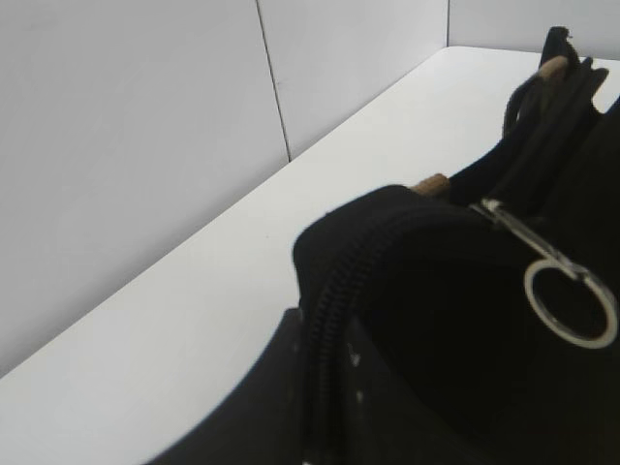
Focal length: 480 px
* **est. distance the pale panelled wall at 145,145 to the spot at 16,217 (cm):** 12
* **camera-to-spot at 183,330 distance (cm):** 39
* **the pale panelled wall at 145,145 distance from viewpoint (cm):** 44
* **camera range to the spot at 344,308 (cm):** 11
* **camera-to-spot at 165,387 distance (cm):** 35
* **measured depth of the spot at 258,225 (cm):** 49
